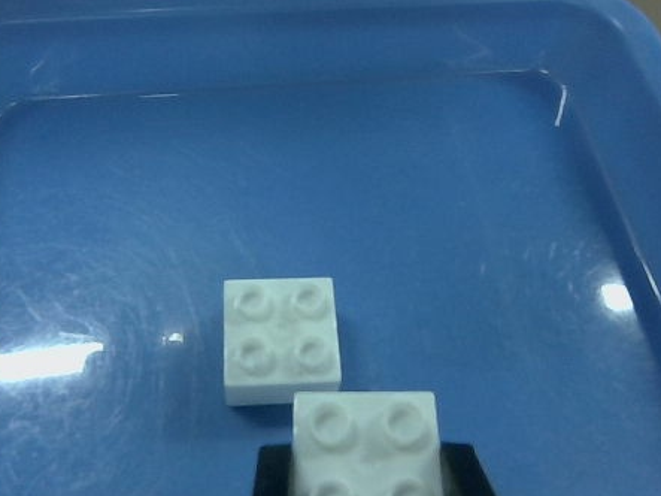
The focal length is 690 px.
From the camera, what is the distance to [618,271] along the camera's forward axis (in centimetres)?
23.8

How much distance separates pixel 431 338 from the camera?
0.716 feet

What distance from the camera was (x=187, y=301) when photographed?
0.215 m

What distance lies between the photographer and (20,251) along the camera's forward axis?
0.216 meters

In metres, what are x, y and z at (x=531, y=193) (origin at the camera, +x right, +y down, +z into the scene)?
(0.072, -0.020, 0.250)

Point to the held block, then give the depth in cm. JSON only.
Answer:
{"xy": [369, 469], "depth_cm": 14.8}

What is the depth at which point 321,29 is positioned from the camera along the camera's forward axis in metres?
0.248

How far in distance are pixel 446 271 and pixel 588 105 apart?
9.6cm

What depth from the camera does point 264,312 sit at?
193mm

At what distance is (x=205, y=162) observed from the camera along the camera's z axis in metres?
0.241

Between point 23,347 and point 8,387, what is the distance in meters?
0.012

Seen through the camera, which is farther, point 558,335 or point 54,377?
point 558,335

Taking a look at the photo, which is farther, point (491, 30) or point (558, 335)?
point (491, 30)

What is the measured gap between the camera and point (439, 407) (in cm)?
20.8

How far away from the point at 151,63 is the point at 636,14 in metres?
0.179

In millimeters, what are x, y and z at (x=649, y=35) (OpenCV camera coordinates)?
(116, -77, 254)

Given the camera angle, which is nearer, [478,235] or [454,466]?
[454,466]

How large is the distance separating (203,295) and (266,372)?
0.042 metres
